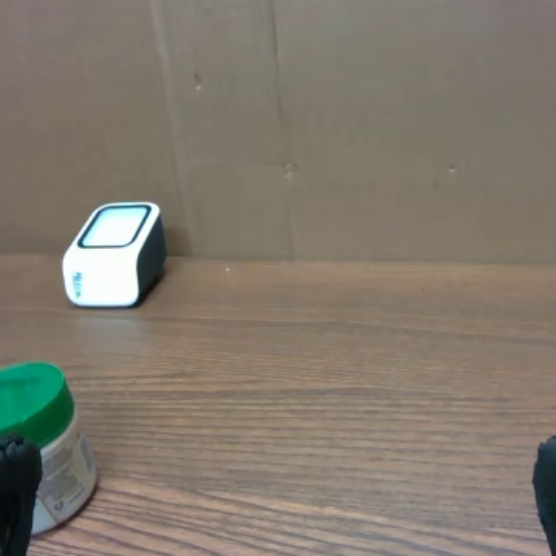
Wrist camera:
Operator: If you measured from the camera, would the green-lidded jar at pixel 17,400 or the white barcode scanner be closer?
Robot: The green-lidded jar
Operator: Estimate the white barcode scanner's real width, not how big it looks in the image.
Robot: 0.111 metres
